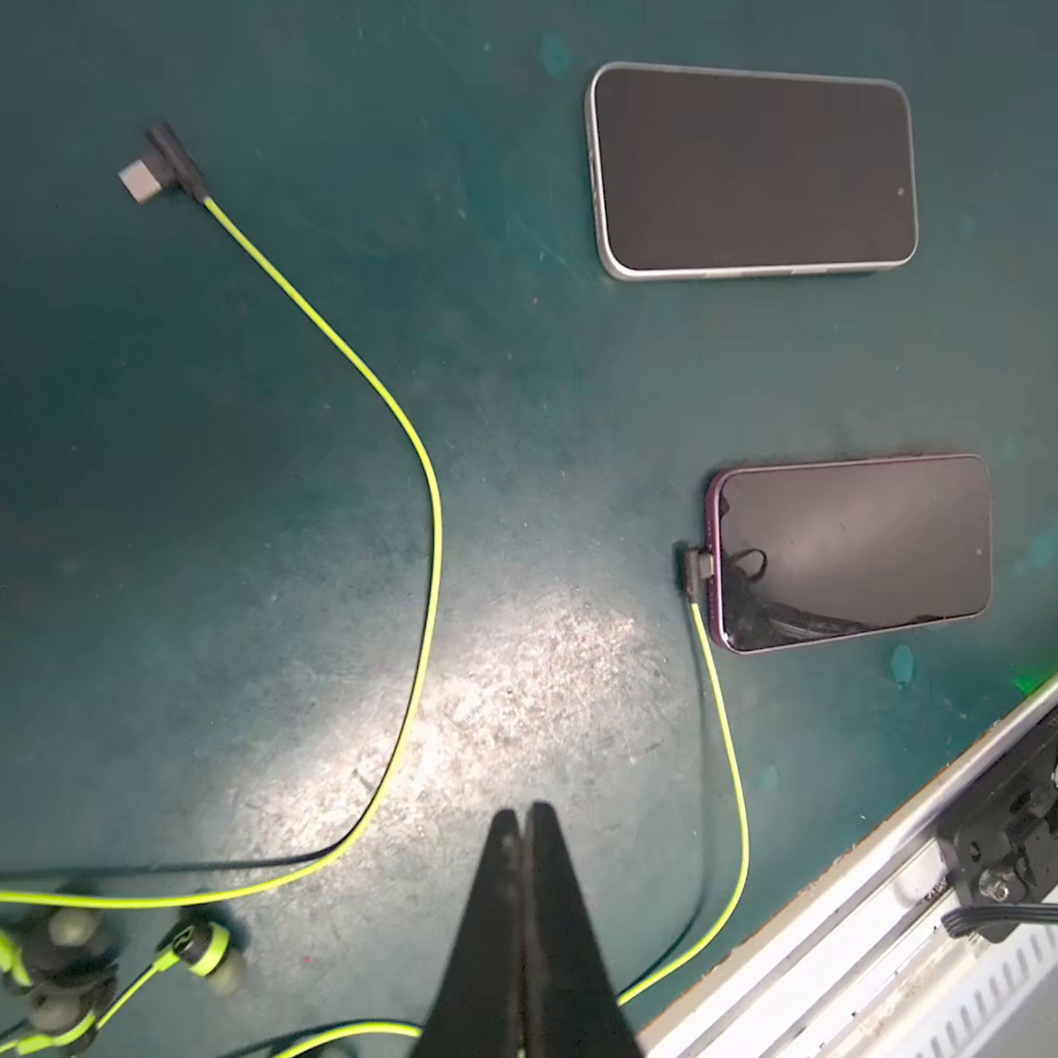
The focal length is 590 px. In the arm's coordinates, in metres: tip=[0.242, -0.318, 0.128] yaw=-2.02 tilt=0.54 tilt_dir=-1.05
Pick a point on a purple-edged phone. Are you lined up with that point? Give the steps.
Purple-edged phone: pixel (849, 548)
Going straight down, the gripper lands at: (412, 654)
Error right in the picture ~ 0.192 m
Error up in the picture ~ 0.028 m
Picture right, in the arm's axes = (cos(yaw), sin(yaw)) = (cos(-2.02), sin(-2.02)) = (-0.434, -0.901)
Picture up, in the arm's axes = (-sin(yaw), cos(yaw)) = (0.901, -0.434)
Move = error right * picture right + error up * picture up = 0.192 * (-0.434, -0.901) + 0.028 * (0.901, -0.434) = (-0.058, -0.185) m
New position = tip + move = (0.242, -0.318) + (-0.058, -0.185) = (0.184, -0.503) m
Length of the move = sqrt((-0.058)**2 + (-0.185)**2) = 0.194 m
Lined up (within 0.02 m)? 0.194 >= 0.02, so no
